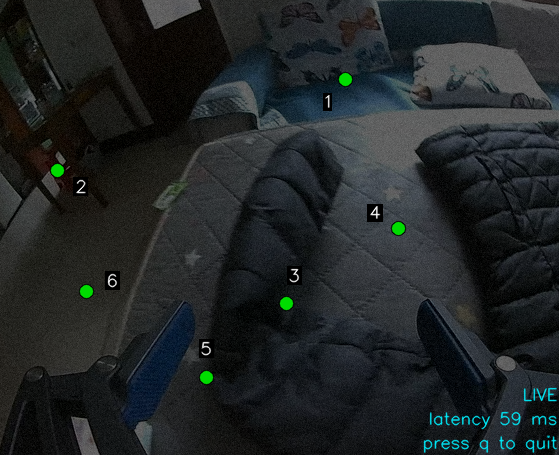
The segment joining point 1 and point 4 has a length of 45 inches.
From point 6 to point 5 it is 61 inches.
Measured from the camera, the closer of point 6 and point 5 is point 5.
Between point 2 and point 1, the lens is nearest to point 1.
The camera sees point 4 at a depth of 12 inches.
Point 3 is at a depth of 11 inches.
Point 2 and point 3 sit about 121 inches from each other.
